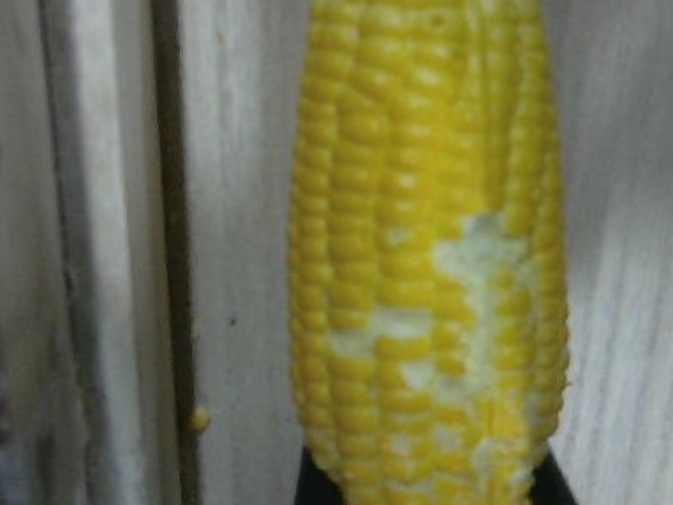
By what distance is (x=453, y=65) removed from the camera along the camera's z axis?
0.100 meters

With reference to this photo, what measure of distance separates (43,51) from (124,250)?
0.030 m

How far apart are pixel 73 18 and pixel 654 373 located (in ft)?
0.470

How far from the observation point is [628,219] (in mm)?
169

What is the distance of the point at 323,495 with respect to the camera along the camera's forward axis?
0.440 ft

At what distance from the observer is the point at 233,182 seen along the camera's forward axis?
160 mm

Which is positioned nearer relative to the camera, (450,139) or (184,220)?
(450,139)

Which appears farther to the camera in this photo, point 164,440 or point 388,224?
point 164,440

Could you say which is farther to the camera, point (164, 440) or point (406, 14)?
point (164, 440)

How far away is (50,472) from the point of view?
0.106 meters

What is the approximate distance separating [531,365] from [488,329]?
1.1 cm

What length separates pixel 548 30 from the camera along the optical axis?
0.154 meters

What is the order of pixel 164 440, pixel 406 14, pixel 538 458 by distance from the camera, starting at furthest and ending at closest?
1. pixel 164 440
2. pixel 538 458
3. pixel 406 14

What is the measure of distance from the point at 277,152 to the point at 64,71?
0.055 meters

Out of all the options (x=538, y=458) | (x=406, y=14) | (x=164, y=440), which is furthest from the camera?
(x=164, y=440)

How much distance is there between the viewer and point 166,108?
0.154 metres

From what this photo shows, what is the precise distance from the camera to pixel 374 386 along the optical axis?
0.375 ft

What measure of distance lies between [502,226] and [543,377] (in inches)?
1.05

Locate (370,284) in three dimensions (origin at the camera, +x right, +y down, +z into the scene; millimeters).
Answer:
(5, 4, 110)

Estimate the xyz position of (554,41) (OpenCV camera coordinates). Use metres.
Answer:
(0.042, -0.041, 0.154)

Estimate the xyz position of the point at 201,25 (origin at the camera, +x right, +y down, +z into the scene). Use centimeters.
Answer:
(-2.5, -4.2, 14.8)

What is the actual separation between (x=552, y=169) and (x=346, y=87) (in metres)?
0.031

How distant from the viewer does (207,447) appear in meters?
0.181
